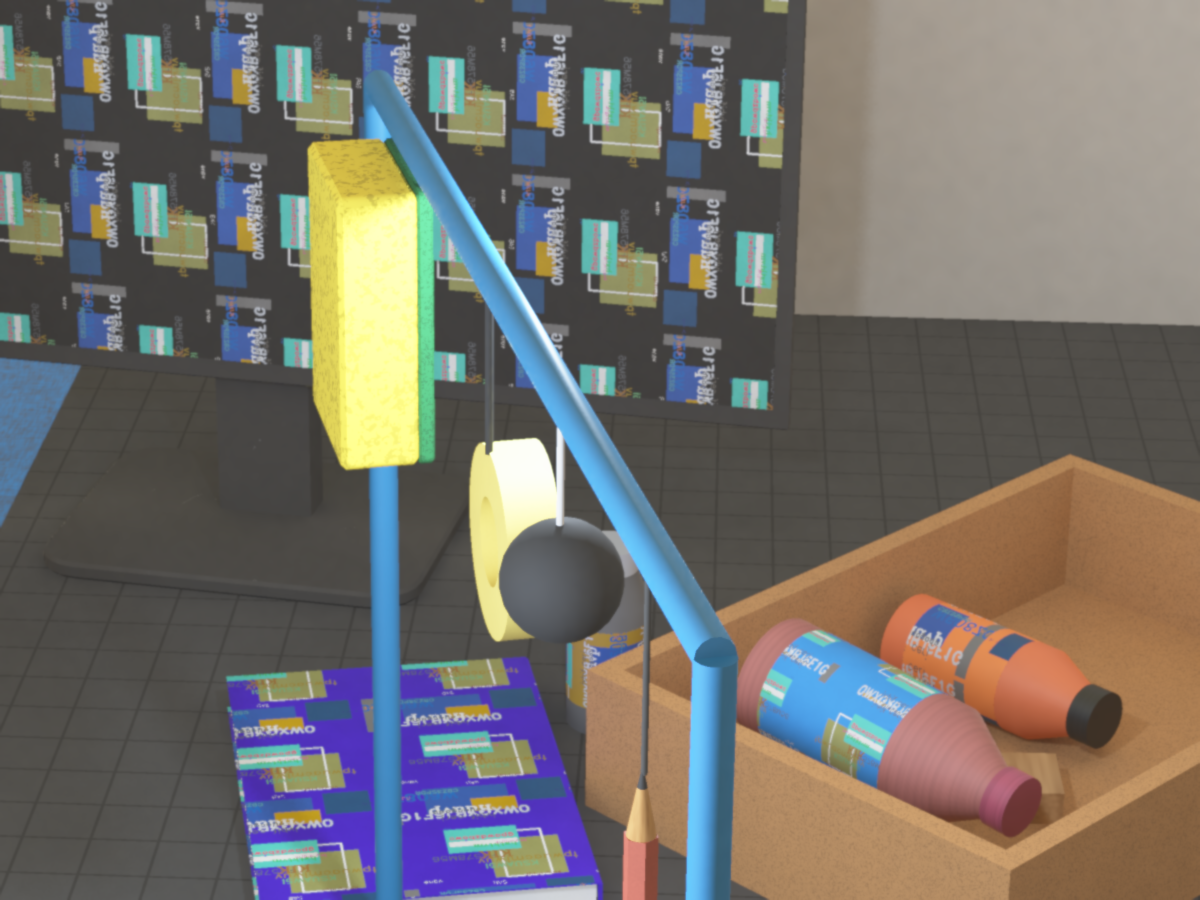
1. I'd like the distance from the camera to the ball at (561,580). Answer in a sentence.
The range from the camera to the ball at (561,580) is 1.02 m.
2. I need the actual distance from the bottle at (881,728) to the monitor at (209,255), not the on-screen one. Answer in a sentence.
The distance of the bottle at (881,728) from the monitor at (209,255) is about 0.53 m.
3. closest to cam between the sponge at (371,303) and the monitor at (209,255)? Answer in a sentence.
Between the sponge at (371,303) and the monitor at (209,255), the one that comes first in depth is the sponge.
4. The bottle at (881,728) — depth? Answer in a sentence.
In camera coordinates, the bottle at (881,728) has a depth of 1.52 m.
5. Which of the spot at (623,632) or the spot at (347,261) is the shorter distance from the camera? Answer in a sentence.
From the camera's viewpoint, the closer of the spot at (623,632) and the spot at (347,261) is the spot at (347,261).
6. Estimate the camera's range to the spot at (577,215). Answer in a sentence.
From the viewpoint of this photo, the spot at (577,215) is 1.79 m away.
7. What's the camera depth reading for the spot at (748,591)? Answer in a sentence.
The distance from the camera to the spot at (748,591) is 1.84 m.
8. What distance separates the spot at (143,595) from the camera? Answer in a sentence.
In camera coordinates, the spot at (143,595) has a depth of 1.83 m.
